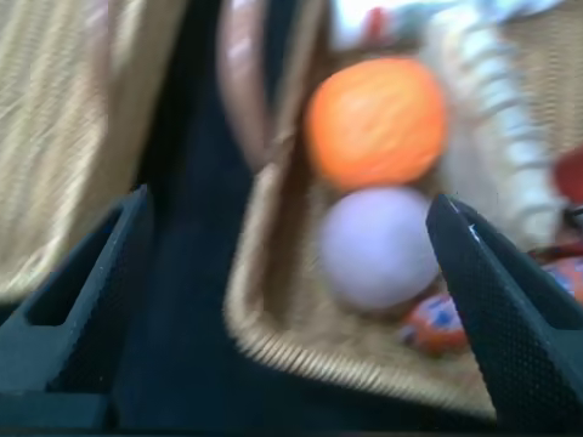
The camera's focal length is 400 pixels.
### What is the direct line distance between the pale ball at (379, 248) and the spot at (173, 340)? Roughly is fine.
0.13 m

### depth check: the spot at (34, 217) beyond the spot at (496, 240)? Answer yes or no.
Yes

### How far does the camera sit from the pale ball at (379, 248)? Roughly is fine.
0.20 m

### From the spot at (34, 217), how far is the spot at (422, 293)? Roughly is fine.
0.24 m

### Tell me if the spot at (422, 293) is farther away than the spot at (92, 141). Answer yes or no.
Yes

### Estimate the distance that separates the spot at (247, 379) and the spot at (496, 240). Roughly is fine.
0.17 m

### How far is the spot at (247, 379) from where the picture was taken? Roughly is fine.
0.23 m

